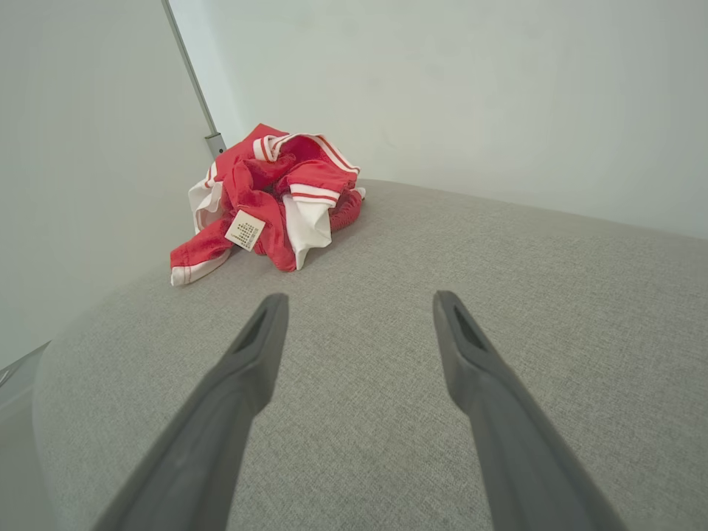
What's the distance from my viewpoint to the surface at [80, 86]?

approx. 816 mm

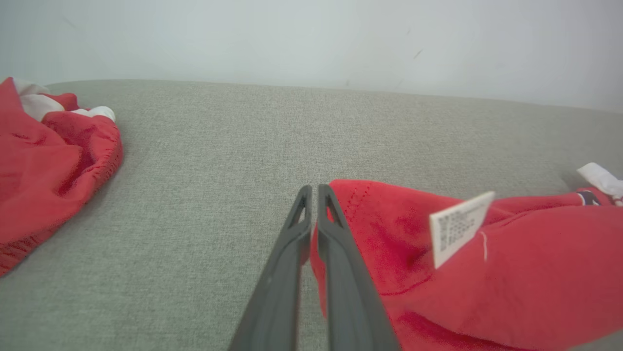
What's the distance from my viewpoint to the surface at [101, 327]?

approx. 125 mm

